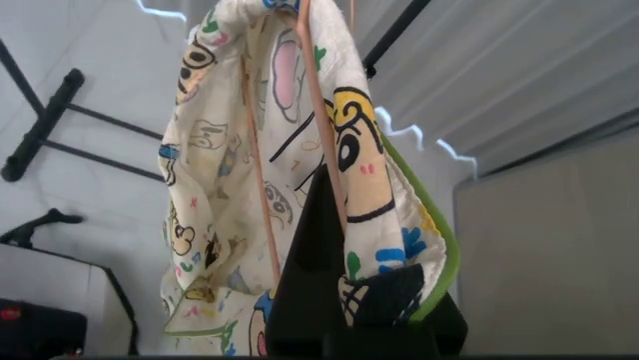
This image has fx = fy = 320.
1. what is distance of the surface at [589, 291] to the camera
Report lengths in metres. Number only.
1.025
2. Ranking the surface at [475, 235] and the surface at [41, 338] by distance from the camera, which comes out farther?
surface at [475, 235]
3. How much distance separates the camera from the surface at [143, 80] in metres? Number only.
1.177
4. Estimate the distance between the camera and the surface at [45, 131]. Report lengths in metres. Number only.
0.982
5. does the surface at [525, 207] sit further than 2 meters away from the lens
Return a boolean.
False
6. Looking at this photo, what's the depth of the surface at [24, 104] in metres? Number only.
0.995
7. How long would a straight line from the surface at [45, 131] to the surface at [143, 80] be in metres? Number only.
0.349
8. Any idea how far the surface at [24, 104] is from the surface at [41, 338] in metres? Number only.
0.731
